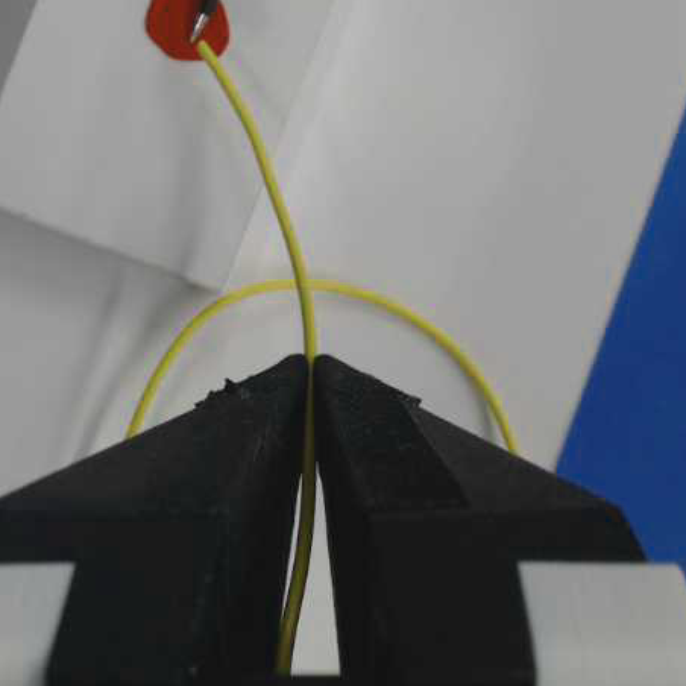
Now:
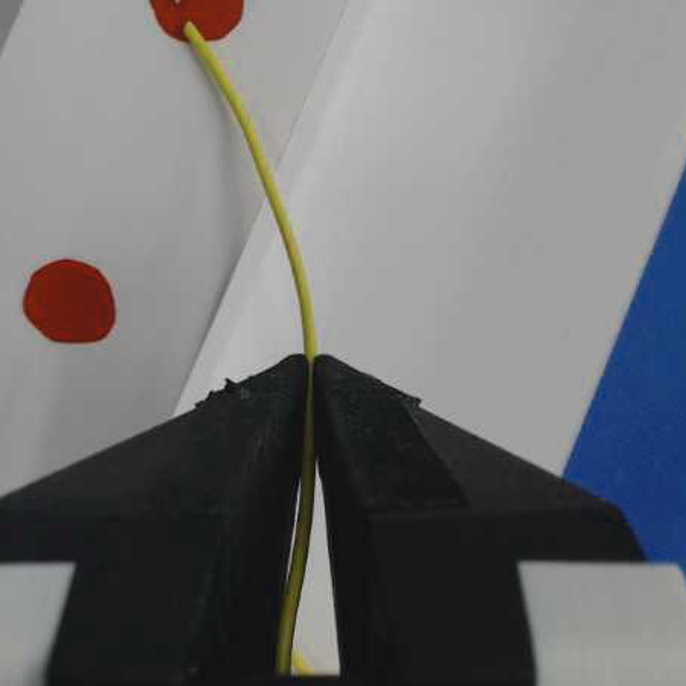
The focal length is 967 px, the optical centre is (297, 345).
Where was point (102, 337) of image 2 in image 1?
[216, 55]
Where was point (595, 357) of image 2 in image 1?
[664, 103]
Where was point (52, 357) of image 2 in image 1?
[172, 74]
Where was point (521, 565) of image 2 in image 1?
on the gripper
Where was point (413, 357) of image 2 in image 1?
[495, 101]
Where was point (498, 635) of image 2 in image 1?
on the gripper
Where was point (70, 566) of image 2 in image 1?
on the gripper
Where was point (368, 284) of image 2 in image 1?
[450, 32]
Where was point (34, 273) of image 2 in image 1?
out of view
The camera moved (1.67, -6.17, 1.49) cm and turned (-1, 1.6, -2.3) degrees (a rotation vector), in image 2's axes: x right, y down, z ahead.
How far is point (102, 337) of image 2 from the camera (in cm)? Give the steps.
Same point in image 1: (216, 55)
Lens distortion: small
With the camera's turn undone = (216, 55) rotated by (1, -1.6, 2.3) degrees = (200, 32)
Parallax in y = 32 - 337 = -305 px
Pixels from centre = 32 - 345 = -313 px
Depth = (focal length × move down - pixels from centre × move ahead) / parallax = (967 × (-6.17) - (-313) × 1.49) / (-305) = (-5966.39 - (-466.37)) / (-305) = -5500.02 / (-305) = 18.0 cm
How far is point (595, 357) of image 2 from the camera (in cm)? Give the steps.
Same point in image 1: (664, 103)
Lens distortion: small
With the camera's turn undone = (664, 103) rotated by (1, -1.6, 2.3) degrees = (645, 102)
Parallax in y = 102 - 357 = -255 px
Pixels from centre = 102 - 345 = -243 px
Depth = (focal length × move down - pixels from centre × move ahead) / parallax = (967 × (-6.17) - (-243) × 1.49) / (-255) = (-5966.39 - (-362.07)) / (-255) = -5604.32 / (-255) = 22.0 cm
